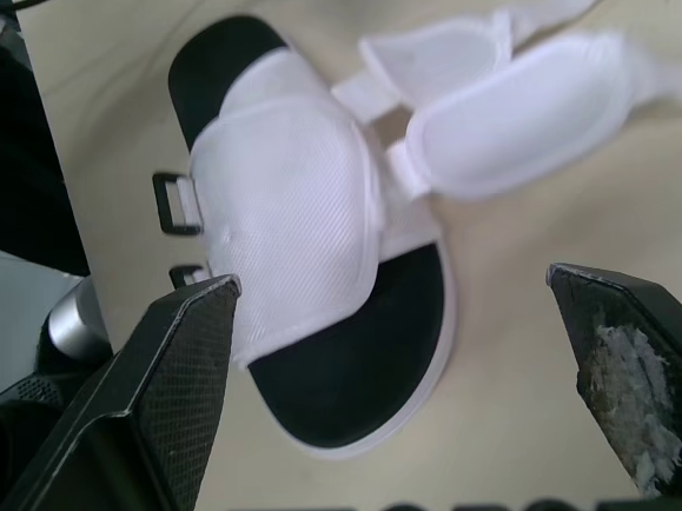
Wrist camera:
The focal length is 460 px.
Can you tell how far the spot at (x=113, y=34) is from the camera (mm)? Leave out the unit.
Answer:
356
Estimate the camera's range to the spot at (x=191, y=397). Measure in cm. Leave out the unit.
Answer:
7.6
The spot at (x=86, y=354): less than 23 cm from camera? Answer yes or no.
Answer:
No
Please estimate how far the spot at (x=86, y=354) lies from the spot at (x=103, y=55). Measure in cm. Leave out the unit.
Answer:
24.7
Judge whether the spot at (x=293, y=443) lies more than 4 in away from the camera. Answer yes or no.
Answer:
Yes
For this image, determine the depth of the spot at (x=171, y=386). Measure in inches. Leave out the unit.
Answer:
2.7
